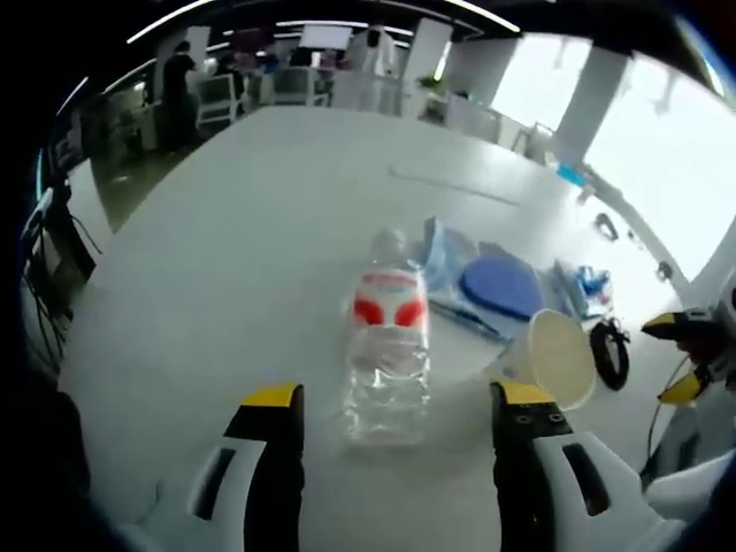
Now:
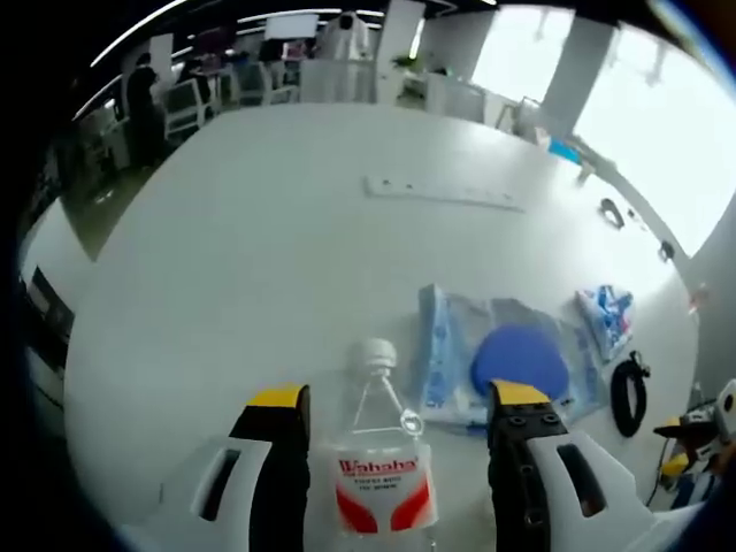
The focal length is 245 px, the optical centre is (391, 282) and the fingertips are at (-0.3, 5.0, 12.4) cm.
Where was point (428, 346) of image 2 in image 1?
[429, 250]
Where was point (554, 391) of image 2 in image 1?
[529, 311]
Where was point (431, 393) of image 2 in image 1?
[427, 279]
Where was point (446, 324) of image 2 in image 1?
[443, 245]
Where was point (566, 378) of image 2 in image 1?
[541, 305]
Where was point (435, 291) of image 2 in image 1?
[436, 221]
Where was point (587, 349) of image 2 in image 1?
[560, 293]
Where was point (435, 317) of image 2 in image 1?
[434, 236]
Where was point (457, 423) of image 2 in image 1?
[447, 306]
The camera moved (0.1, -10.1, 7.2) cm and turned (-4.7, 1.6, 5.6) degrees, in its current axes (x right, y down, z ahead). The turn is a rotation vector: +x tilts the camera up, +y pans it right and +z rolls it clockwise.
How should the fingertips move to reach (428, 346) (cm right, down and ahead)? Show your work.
Match in image 1: (429, 250)
Lens distortion: small
Corrected for the turn = (429, 250) rotated by (4.7, -1.6, -5.6) degrees = (418, 226)
Shift in y = 226 - 346 = -120 px
Pixels from centre = 226 - 282 = -56 px
Depth = (focal length * move down - pixels from centre * move ahead) / shift = (245 * (-10.1) - (-56) * 7.2) / (-120) = (-2474.5 - (-403.2)) / (-120) = -2071.3 / (-120) = 17.3 cm
Right of the camera = (x - centre x) * depth / focal length = (428 - 391) * 17.3 / 245 = 2.6 cm
Down from the camera = (y - centre y) * depth / focal length = (346 - 282) * 17.3 / 245 = 4.5 cm
Offset = (right, down, depth) - fingertips = (2.6, 4.5, 17.3) - (-0.3, 5.0, 12.4) = (2.9, -0.5, 4.9) cm
Between the fingers? no
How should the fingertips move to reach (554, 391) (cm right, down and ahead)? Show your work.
Match in image 1: (529, 311)
Lens distortion: too large to triangulate
Depth by eye ~ 17.3 cm
Right of the camera ~ 15.1 cm
Down from the camera ~ 10.0 cm
Offset = (right, down, depth) - fingertips = (15.1, 10.0, 17.3) - (-0.3, 5.0, 12.4) = (15.4, 5.0, 4.9) cm
Between the fingers? no
